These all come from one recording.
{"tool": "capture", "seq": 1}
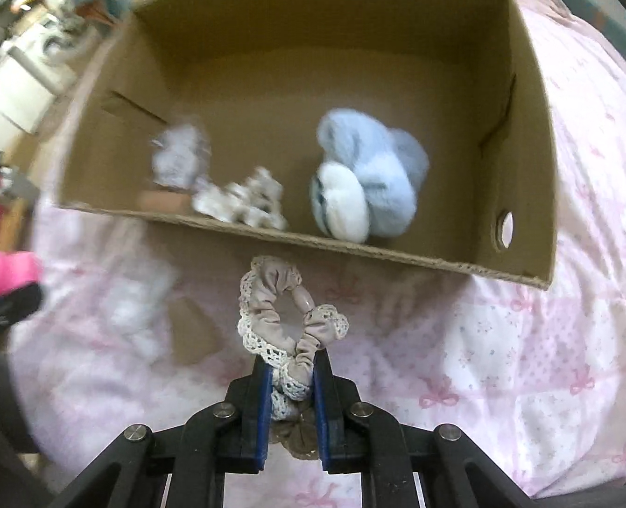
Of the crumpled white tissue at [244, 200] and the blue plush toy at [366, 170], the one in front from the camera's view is the blue plush toy.
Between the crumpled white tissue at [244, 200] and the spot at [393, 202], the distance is 3.6 inches.
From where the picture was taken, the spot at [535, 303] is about 6.2 inches away.
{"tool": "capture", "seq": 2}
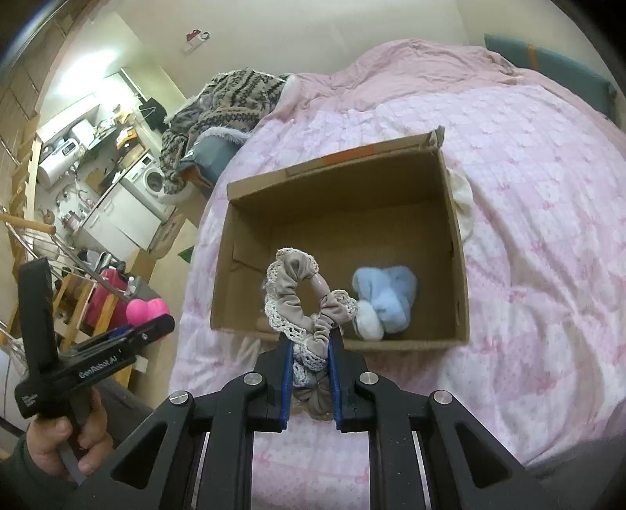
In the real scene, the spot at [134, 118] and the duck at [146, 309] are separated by 130.6 inches, point to point.
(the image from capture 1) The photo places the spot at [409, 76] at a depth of 7.7 inches.
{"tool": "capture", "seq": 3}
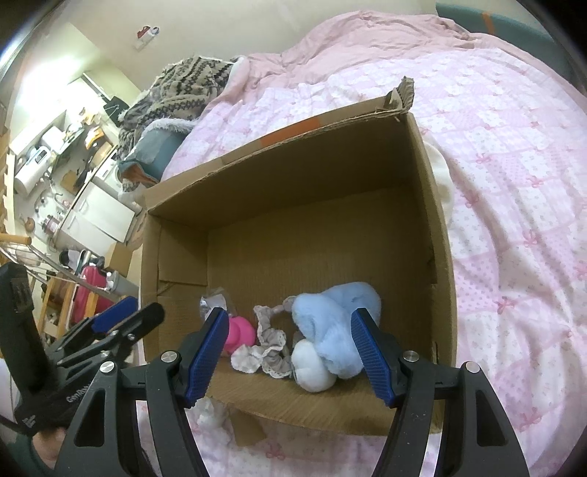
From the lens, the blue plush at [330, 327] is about 6.2 inches away.
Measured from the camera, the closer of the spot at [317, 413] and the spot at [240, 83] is the spot at [317, 413].
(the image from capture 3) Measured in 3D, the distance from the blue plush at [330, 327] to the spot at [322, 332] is 0.3 inches.
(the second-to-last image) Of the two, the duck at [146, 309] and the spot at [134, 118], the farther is the spot at [134, 118].
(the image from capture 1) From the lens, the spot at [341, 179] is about 5.6 inches away.
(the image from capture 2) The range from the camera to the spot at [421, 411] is 2.5 inches.
